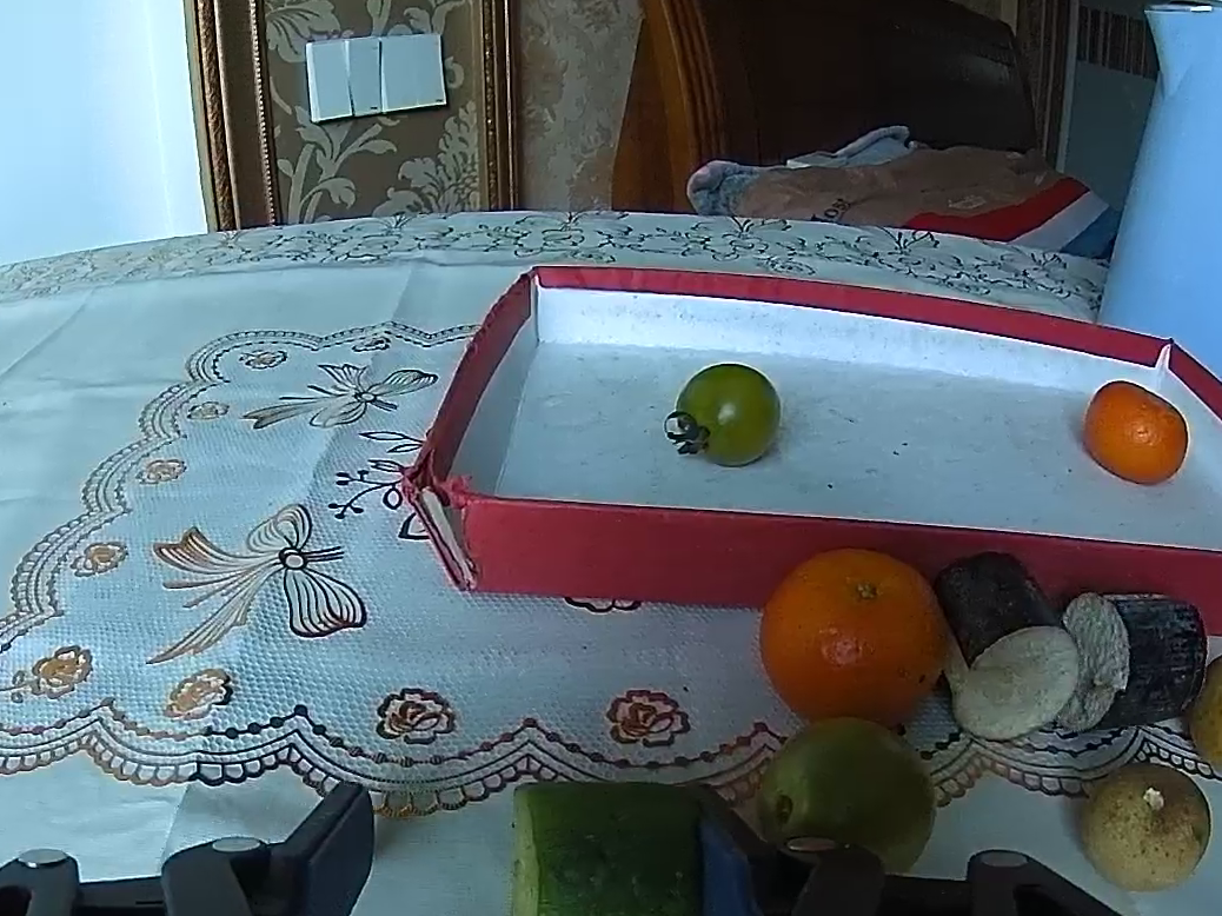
Tell me the width of the green tomato in the real world. Measure in cm. Leave out the unit.
=> 3.4
depth of the green tomato
Measure in cm. Leave out the unit.
=> 27.1
When you look at this picture and think about how far things are from the camera, which would you say is nearer, the red-rimmed tray or the small orange @ (856, 632)?
=> small orange
